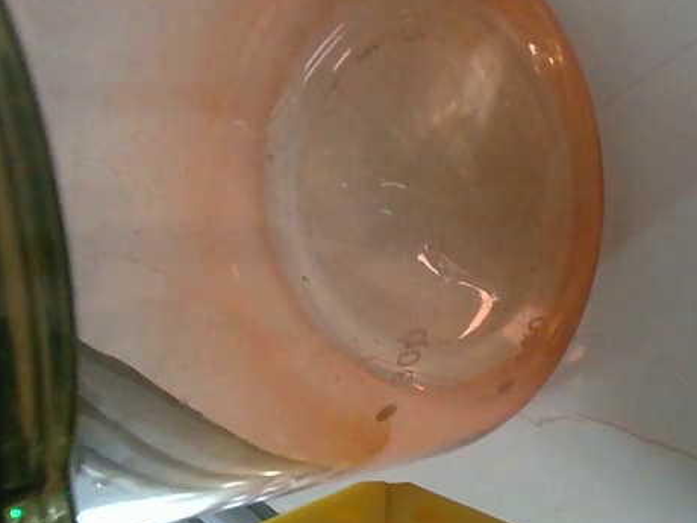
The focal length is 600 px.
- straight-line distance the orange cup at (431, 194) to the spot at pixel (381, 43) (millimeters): 33
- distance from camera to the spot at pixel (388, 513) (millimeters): 76
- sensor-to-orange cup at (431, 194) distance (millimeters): 120
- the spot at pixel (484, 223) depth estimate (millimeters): 113
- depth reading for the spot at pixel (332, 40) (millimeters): 132
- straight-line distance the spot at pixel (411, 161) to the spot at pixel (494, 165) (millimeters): 19
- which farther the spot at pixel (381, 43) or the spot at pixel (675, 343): spot at pixel (381, 43)
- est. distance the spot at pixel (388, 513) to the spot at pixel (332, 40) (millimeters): 99
